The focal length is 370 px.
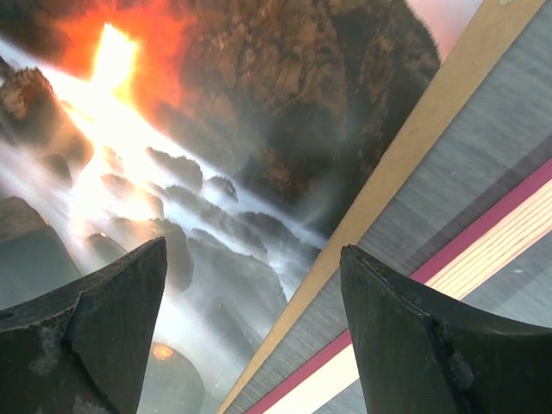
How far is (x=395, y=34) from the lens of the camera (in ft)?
0.547

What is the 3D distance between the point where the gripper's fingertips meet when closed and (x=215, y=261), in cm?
6.4

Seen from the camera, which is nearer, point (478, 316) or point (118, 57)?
point (478, 316)

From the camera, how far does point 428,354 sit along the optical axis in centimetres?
7.4

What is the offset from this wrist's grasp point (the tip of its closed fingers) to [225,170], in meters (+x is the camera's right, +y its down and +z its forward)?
(-0.016, -0.037, 0.047)

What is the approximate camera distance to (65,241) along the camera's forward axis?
230mm

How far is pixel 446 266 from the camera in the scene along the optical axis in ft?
0.583

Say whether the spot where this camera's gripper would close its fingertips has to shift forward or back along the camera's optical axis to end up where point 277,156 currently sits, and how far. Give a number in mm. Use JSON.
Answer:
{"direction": "forward", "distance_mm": 39}

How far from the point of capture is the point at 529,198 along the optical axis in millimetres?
165

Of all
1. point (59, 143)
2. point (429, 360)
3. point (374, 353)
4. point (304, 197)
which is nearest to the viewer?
point (429, 360)

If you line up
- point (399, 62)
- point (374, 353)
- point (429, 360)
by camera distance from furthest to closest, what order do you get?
1. point (399, 62)
2. point (374, 353)
3. point (429, 360)

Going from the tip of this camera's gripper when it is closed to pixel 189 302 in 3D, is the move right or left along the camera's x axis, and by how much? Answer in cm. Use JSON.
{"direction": "left", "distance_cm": 4.0}

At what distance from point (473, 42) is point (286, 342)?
0.172 meters

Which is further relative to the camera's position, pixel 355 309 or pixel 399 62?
pixel 399 62

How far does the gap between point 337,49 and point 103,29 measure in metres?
0.128

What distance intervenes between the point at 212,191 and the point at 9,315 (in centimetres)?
13.2

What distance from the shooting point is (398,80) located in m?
0.170

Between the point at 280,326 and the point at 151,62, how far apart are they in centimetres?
16.0

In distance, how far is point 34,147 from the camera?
0.734ft

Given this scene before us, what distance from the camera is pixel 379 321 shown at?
10.2 cm

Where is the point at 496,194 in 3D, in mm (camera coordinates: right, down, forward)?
(98, -6, 170)

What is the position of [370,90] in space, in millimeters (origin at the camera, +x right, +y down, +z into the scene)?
(43, -53, 173)

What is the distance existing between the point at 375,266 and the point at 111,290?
0.249ft

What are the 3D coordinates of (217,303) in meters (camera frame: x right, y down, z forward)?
(-0.034, 0.055, 0.212)

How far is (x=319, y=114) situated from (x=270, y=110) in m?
0.024

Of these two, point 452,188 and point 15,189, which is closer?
point 452,188

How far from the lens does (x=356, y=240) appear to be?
0.188m
